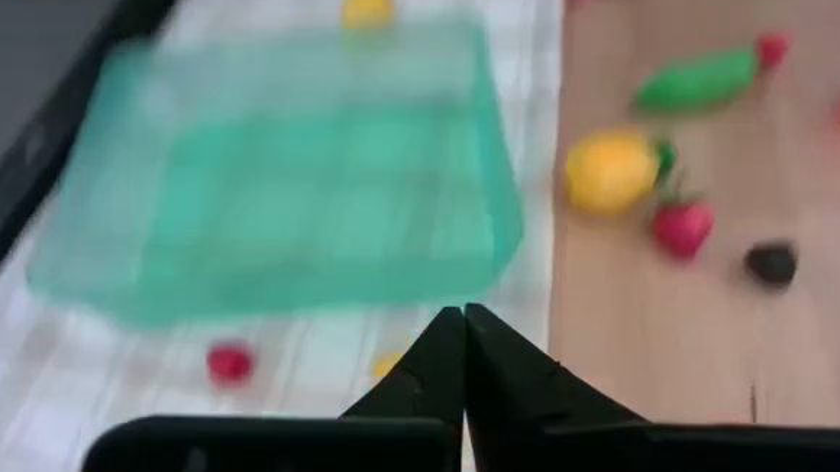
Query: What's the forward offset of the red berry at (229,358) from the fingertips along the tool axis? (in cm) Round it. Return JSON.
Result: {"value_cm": 13}
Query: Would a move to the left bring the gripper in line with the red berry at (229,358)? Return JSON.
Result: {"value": true}
